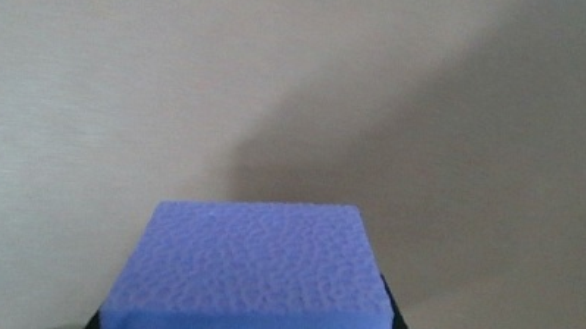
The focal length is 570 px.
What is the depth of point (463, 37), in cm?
19.3
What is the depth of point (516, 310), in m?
0.208
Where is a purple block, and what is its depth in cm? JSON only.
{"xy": [246, 313], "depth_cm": 11.2}
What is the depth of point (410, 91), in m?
0.196
